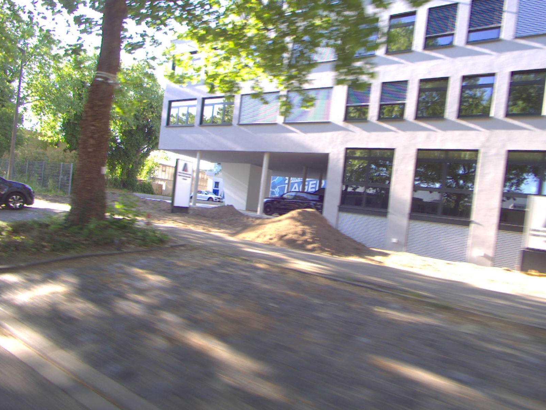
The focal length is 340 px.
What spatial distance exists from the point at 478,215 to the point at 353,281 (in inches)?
455

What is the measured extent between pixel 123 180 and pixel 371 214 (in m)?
49.8

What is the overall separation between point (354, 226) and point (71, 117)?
38.3m

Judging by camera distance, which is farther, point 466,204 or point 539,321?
point 466,204

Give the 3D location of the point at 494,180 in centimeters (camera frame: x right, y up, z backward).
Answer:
(955, 99, -1451)

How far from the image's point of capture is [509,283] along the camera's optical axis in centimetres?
818

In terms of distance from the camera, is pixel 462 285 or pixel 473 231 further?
pixel 473 231

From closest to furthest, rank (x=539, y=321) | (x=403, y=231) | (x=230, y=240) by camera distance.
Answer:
(x=539, y=321), (x=230, y=240), (x=403, y=231)

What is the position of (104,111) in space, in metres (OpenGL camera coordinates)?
(-3.50, 1.85, -7.04)

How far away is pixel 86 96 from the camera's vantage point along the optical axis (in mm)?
6891

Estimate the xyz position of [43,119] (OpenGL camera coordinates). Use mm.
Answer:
(-28877, 10358, -42689)

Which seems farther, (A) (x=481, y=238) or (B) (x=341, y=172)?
(B) (x=341, y=172)

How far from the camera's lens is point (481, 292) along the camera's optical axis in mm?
6417

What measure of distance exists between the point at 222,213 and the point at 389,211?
9168 millimetres

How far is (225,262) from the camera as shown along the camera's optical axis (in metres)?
6.95

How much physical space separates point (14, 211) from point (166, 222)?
5.28 meters

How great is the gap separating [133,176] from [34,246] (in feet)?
176

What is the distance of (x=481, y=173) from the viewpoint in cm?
1479

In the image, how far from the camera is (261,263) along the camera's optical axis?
705 cm

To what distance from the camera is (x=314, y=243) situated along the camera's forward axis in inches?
394

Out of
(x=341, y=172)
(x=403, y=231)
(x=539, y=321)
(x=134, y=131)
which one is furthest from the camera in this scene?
(x=134, y=131)

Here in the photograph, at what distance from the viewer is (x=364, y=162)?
21.8 meters

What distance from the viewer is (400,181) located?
1650 centimetres
